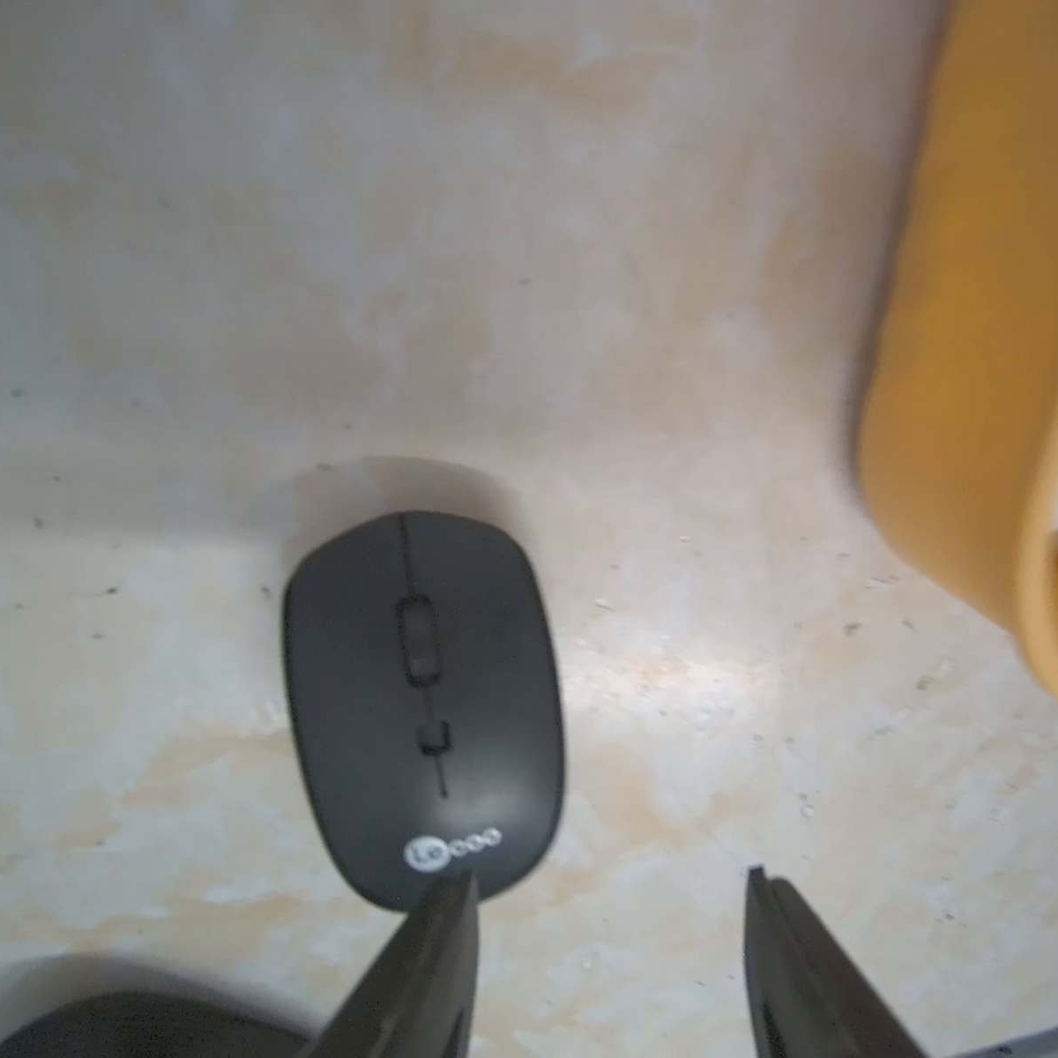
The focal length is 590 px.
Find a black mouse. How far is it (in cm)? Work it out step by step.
Pixel: (424, 696)
Endpoints: (293, 729), (558, 687)
Span in pixels = √((558 − 293)² + (729 − 687)²) = 268 px
Actual span ≈ 5.6 cm
Distance from the camera = focal length × actual span / span in pixels = 590 × 5.6 / 268 = 12.3 cm
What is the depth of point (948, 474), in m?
0.12
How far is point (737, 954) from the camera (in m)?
0.21
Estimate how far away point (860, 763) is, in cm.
19.7
